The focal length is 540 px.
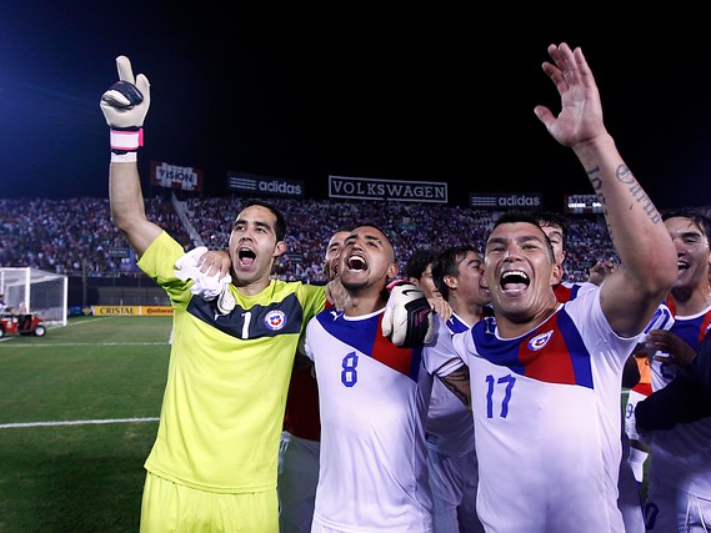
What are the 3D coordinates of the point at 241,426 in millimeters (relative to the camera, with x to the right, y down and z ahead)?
(-597, 840, 2837)

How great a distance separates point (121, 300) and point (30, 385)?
960 inches

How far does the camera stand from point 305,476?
144 inches

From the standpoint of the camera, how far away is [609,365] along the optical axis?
7.20ft

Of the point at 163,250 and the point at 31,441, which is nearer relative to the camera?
the point at 163,250

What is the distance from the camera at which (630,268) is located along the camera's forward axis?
188 centimetres

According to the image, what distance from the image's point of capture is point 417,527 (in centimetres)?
263

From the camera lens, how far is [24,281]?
74.6 feet

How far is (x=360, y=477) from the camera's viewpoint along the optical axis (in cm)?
266

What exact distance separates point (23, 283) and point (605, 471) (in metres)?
25.1

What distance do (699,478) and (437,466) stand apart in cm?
154

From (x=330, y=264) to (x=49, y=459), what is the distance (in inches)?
175

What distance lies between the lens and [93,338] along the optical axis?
18075 mm

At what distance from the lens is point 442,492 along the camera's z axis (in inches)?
146

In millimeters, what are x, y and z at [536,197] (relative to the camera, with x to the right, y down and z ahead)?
(16872, -6405, 50978)

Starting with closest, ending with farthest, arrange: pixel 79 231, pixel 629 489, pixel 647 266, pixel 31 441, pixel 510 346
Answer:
pixel 647 266 < pixel 510 346 < pixel 629 489 < pixel 31 441 < pixel 79 231

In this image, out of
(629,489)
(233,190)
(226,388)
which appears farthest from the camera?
(233,190)

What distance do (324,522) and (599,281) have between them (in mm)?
2847

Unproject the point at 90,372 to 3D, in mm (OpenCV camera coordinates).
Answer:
(-5651, 2265, 11456)

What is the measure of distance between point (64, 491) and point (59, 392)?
16.4 feet

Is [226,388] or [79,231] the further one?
[79,231]

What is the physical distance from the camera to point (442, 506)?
12.1 feet
